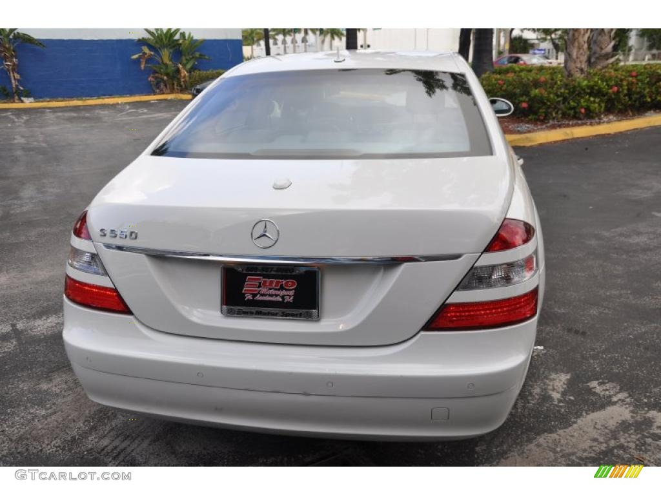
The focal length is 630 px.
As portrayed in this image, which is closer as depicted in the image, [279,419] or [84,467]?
[279,419]

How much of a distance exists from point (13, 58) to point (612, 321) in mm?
19861

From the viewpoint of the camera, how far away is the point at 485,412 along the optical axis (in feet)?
6.84

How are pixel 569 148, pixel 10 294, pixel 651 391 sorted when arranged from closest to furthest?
pixel 651 391
pixel 10 294
pixel 569 148

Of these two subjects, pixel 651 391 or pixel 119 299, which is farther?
pixel 651 391

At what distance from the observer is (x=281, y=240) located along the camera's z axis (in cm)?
201

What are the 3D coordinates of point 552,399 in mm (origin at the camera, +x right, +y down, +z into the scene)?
(1071, 734, 3031)

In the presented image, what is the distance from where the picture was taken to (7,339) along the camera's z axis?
12.4 feet

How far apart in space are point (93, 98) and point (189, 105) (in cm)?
1878

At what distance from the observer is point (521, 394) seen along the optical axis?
3090 millimetres

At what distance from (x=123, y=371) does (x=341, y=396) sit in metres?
0.77

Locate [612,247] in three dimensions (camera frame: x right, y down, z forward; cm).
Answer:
(236, 0, 525)

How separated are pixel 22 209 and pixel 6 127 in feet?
28.6

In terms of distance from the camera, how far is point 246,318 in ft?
6.99

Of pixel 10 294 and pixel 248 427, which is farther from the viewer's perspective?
pixel 10 294

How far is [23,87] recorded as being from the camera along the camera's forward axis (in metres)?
19.7

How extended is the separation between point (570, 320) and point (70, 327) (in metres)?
2.92

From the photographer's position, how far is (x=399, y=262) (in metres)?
1.98

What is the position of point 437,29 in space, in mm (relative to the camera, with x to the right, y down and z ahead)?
(6310, -12791, 36844)

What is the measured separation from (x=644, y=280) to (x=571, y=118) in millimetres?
7430

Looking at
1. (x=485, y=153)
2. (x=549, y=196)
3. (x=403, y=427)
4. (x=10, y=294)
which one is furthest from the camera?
(x=549, y=196)

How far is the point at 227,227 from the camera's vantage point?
2.05 metres

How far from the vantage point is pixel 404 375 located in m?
2.01
